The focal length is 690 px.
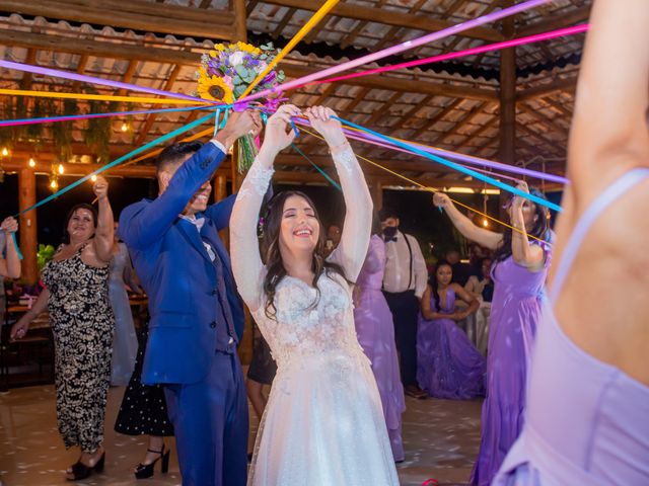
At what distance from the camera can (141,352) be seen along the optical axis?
13.6 feet

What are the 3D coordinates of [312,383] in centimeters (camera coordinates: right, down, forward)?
(-4, 46, 229)

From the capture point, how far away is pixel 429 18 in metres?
9.65

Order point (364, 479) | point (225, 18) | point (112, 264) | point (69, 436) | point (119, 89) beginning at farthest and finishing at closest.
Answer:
point (119, 89) → point (225, 18) → point (112, 264) → point (69, 436) → point (364, 479)

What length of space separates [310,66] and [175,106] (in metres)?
2.20

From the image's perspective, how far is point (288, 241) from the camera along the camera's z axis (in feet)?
8.18

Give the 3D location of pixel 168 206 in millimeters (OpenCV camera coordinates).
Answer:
(-575, -137, 2561)

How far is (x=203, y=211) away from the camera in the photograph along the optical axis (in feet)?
9.86

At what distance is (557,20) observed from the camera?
9.88 metres

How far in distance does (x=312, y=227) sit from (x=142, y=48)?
20.5 ft

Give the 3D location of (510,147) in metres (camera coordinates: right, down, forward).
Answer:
(2.74, -1.41, 10.19)

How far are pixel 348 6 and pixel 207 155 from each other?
6991 millimetres

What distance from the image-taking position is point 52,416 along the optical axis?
6.00m

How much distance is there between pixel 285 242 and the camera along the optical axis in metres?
2.50

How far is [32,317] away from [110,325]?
651mm

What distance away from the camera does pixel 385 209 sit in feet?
21.7

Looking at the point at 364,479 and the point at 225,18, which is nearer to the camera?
the point at 364,479

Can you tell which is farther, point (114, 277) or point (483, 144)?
point (483, 144)

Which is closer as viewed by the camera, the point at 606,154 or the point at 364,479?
the point at 606,154

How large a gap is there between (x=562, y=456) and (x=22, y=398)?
6.92 metres

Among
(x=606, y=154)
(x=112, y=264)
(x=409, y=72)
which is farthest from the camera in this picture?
(x=409, y=72)

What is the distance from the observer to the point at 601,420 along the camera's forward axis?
771 mm

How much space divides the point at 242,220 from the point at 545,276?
2.44 m
